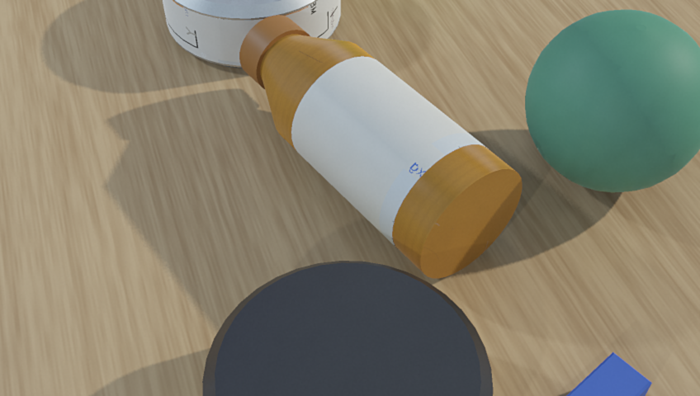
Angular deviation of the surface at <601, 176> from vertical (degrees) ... 13°
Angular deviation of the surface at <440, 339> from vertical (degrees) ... 90°
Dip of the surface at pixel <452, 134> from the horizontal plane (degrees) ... 20°
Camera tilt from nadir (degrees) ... 42°
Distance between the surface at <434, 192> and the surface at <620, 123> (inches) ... 2.8 in
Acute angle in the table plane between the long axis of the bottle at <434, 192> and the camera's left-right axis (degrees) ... 52°
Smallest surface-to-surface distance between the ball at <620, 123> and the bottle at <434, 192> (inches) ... 0.9 in
